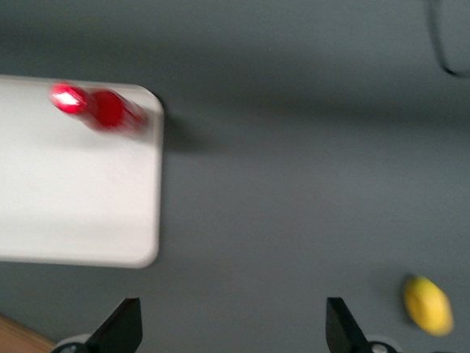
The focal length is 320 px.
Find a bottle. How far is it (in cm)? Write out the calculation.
Position in the image: (105, 112)
Edges: (94, 129), (101, 89)
Apparent span = √((101 − 94)² + (129 − 89)²) = 41 px
Physical span ≈ 4.5 cm
Depth = focal length × physical span ÷ apparent span = 320 × 4.5 ÷ 41 = 35.1 cm
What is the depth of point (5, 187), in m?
0.456
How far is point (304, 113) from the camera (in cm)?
47.9
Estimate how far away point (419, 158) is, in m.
0.500
